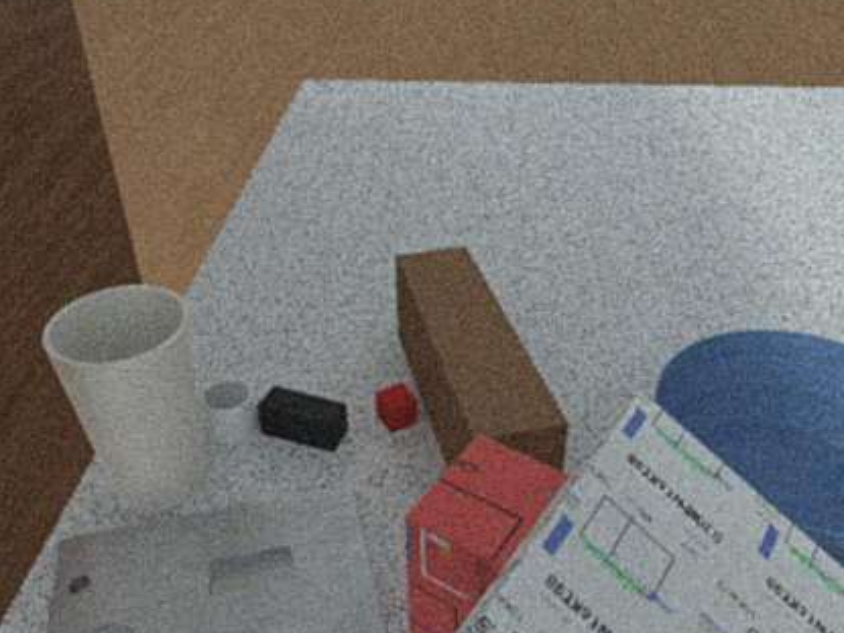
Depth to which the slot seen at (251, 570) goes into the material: 0.6 centimeters
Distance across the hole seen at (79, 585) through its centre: 1.1 centimeters
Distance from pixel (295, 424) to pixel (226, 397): 5.5 centimeters
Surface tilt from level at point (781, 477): 0 deg
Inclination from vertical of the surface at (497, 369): 90 deg
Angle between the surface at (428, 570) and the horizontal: 90 deg
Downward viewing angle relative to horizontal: 35 deg
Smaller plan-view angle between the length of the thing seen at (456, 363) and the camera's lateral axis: 76 deg
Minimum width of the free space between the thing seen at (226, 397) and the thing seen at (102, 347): 1.3 centimeters
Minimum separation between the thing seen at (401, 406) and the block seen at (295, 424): 2.2 centimeters
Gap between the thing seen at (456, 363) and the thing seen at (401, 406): 0.7 centimeters
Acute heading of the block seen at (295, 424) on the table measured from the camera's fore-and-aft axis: 69 deg
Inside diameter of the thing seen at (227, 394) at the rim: 2.8 centimeters
